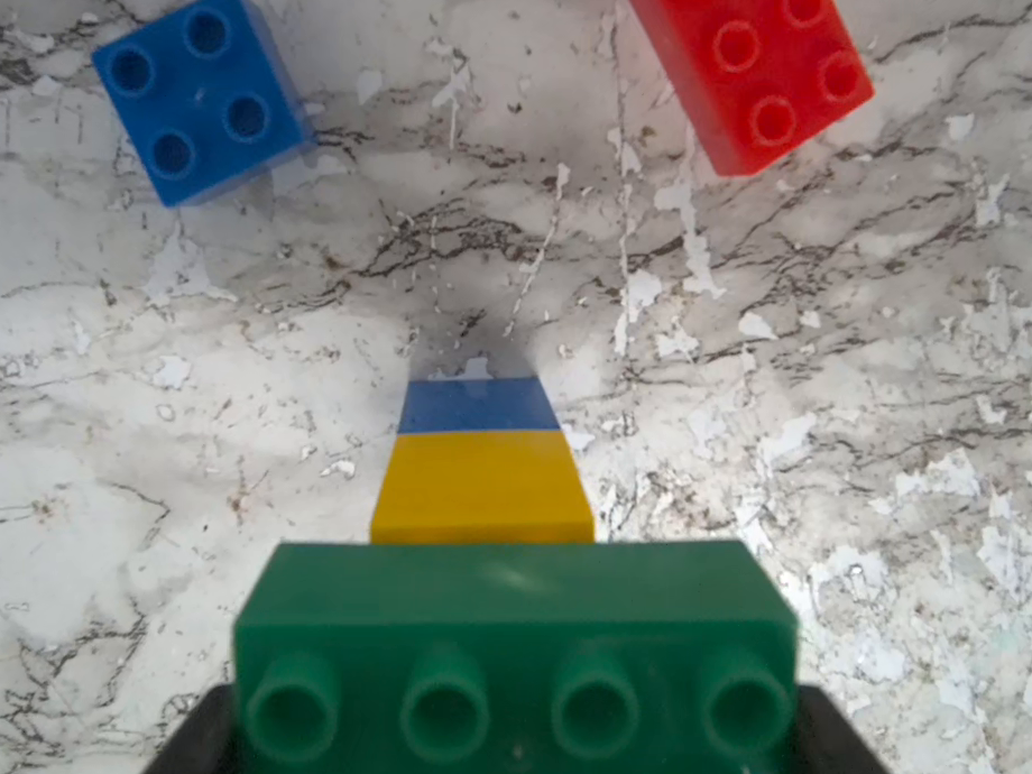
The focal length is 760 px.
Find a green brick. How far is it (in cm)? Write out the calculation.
Position in the image: (513, 710)
Edges: (240, 723), (790, 720)
Size in the image = sqrt((790 - 240)**2 + (723 - 720)**2) = 550 px
Actual size ~ 5.6 cm
Distance = focal length * actual size / size in the image = 760 * 5.6 / 550 = 7.7 cm
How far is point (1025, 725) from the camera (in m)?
0.21
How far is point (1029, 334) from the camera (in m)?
0.19
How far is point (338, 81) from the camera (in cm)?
17.0
